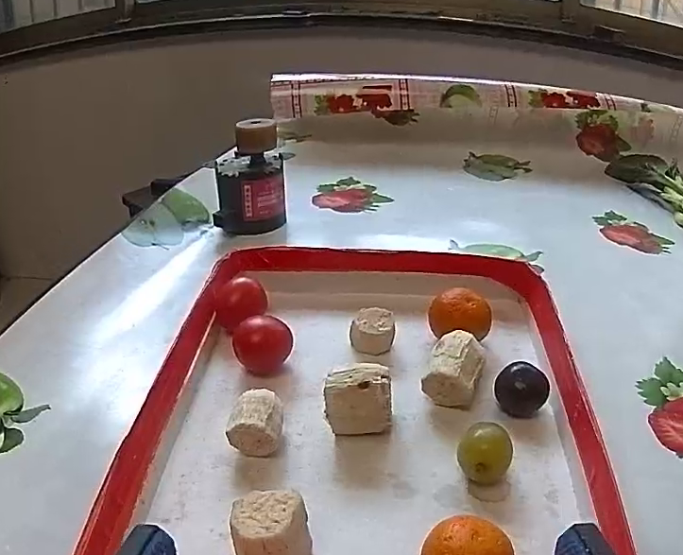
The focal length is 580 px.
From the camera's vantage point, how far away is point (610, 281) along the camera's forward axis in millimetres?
417

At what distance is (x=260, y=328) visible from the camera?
1.022 ft

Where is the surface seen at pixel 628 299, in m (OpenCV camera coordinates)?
(0.211, 0.010, 0.393)

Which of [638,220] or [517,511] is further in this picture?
[638,220]

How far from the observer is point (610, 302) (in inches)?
15.28

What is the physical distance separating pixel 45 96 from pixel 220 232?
5.083 feet

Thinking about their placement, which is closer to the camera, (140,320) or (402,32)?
(140,320)

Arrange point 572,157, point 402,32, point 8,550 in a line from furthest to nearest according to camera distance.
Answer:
point 402,32 > point 572,157 > point 8,550

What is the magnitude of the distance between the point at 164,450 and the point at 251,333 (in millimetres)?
79

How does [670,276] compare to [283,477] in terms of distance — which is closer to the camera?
[283,477]

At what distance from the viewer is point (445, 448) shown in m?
0.267

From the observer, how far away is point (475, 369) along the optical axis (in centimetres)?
29.0

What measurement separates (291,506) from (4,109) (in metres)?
1.995

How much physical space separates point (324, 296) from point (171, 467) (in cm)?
16.8

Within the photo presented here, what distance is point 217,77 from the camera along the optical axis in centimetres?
154.5

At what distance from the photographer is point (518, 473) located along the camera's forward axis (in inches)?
9.92

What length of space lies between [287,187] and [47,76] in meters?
1.479

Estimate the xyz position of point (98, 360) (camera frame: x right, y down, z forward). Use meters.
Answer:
(-0.149, 0.047, 0.333)

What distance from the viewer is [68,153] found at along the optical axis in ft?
5.693

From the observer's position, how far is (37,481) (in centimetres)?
24.8

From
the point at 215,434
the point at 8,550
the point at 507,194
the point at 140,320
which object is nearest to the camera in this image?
the point at 8,550

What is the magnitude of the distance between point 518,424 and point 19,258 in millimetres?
2166

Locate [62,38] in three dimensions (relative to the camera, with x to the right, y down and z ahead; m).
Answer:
(-0.913, -0.826, 1.666)
